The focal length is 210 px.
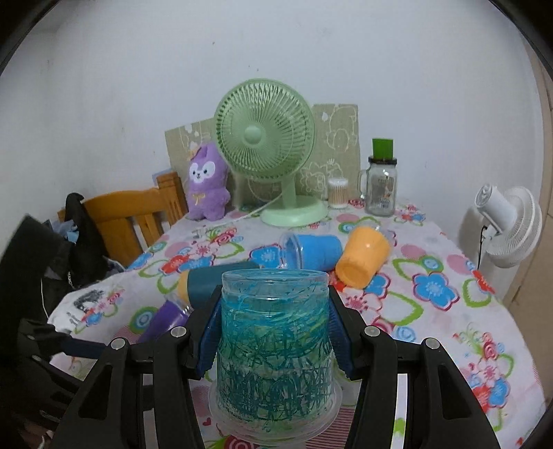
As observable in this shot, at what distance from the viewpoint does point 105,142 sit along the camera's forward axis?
1.974 ft

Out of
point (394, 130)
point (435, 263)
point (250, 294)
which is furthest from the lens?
point (394, 130)

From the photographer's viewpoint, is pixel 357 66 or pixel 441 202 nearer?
pixel 357 66

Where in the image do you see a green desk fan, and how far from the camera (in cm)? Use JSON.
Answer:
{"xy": [273, 152], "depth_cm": 37.4}

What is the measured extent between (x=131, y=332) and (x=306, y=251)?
285mm

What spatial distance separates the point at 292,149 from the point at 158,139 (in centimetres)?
51.1

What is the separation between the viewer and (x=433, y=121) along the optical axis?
1.470ft

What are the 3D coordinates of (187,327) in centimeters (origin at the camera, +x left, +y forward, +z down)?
(3.7, 7.8, 3.8)

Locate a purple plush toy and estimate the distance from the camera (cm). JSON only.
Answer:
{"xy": [207, 187], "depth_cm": 54.8}

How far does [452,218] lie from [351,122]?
0.51m

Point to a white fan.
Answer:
[508,221]

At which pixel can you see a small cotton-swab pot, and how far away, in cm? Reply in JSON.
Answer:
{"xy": [338, 193], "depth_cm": 53.1}

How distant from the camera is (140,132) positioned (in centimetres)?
58.0

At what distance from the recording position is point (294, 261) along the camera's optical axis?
1.077 ft

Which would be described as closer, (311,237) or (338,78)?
(311,237)

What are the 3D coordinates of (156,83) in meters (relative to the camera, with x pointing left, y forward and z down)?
(0.395, 0.492, -0.513)

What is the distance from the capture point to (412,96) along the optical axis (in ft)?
1.41

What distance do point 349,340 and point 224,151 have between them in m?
0.45

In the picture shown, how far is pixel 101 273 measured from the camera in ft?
2.43

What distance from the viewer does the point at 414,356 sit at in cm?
6.1

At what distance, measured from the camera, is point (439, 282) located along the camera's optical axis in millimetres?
252
